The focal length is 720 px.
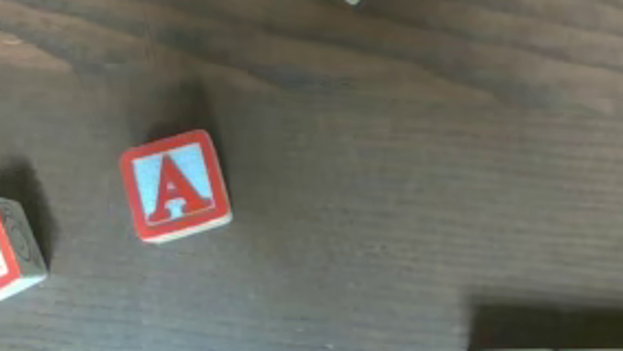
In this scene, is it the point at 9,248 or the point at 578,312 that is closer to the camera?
the point at 9,248

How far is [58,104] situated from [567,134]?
0.628ft

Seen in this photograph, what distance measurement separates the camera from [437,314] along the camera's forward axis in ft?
0.857

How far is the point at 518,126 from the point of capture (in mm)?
271

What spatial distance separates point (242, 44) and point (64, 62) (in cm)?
6.7

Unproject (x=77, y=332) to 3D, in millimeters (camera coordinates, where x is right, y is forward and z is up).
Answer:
(-82, 253, -55)

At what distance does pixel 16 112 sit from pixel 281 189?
10.3cm

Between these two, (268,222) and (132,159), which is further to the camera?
(268,222)

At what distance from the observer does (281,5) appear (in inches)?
10.67

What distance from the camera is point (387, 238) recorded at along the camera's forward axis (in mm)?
263

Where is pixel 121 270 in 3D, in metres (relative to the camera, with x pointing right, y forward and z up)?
(-0.068, 0.256, -0.034)

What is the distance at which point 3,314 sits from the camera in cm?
25.1

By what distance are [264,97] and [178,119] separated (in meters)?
0.033

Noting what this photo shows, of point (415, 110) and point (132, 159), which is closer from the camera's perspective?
point (132, 159)

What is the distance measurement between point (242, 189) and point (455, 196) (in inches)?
3.08

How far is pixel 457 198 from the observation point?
26.6cm

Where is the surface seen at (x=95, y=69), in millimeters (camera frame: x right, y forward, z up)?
(-82, 264, 40)

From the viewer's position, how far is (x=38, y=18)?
0.868 ft

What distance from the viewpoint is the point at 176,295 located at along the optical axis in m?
0.256

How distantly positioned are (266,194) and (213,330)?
5.1 cm

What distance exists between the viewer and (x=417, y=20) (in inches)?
10.77
